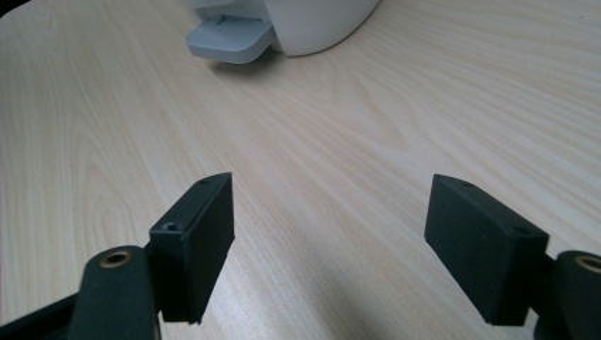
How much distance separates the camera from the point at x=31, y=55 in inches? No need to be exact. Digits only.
14

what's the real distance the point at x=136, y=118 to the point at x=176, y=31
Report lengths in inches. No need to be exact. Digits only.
5

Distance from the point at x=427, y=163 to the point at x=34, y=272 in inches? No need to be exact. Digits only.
9

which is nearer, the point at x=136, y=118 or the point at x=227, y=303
point at x=227, y=303

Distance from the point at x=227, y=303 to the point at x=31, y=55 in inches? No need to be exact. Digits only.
16

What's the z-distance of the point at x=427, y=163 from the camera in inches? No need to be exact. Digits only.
6

